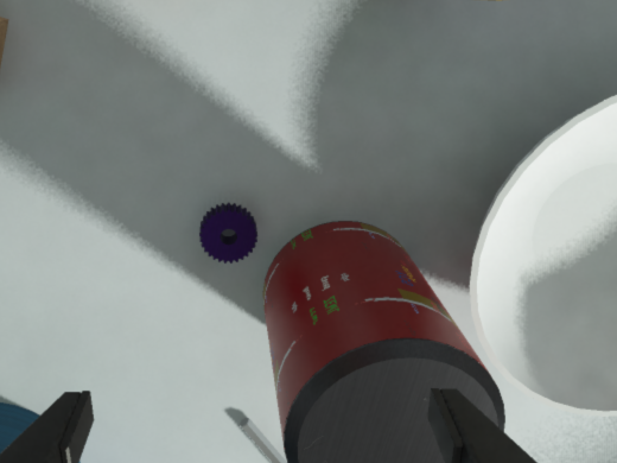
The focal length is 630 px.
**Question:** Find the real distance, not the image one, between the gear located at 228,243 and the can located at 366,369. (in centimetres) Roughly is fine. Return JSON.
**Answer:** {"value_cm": 11}

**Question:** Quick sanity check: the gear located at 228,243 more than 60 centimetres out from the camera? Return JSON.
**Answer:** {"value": false}

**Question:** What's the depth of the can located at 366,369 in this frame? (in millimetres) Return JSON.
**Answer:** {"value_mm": 198}

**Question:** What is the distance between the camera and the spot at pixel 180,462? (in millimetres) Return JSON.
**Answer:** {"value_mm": 339}

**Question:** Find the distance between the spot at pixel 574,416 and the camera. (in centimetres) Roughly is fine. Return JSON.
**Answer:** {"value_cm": 36}

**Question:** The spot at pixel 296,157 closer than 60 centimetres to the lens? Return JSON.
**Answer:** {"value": true}

